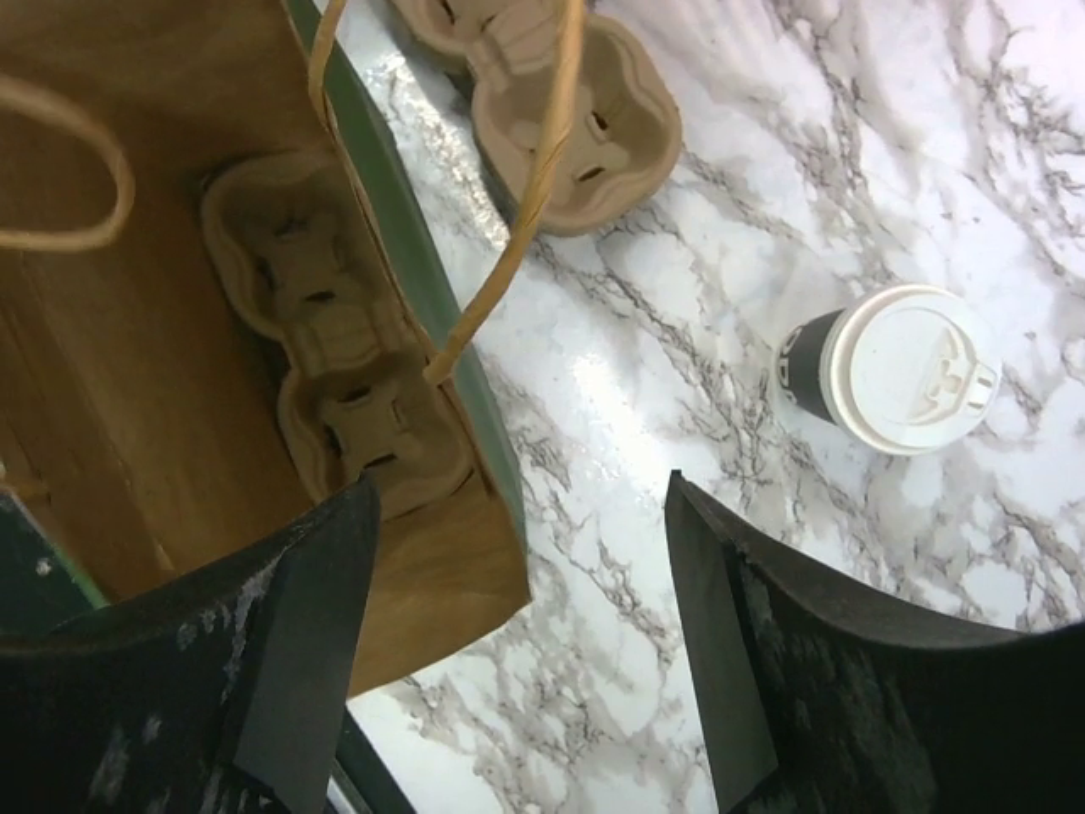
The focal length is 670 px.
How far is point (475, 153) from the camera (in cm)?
42.5
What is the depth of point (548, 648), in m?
0.456
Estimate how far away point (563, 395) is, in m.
0.442
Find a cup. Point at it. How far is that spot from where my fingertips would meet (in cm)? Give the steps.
Where the fingertips would meet: at (519, 498), depth: about 14.9 cm
Cup: at (899, 368), depth: about 33.3 cm
Ahead = object depth - fingertip depth = 33.3 - 14.9 = 18.4 cm
Right of the fingertips: about 18.3 cm
Down from the fingertips: about -4.1 cm
Total distance = sqrt(ahead^2 + right^2 + down^2) = sqrt(18.4^2 + 18.3^2 + (-4.1)^2) = 26.3 cm
